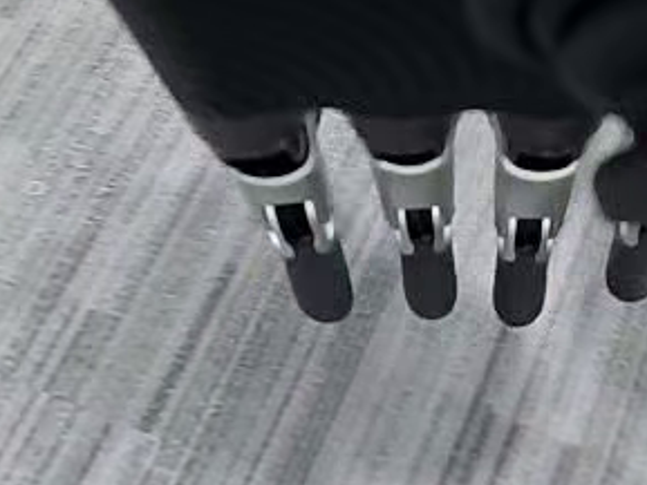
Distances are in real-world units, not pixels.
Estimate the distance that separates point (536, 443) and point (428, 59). About 470 mm
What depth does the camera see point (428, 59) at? About 79 mm
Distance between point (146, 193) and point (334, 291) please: About 428 mm
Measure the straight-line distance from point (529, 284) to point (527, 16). About 122 mm
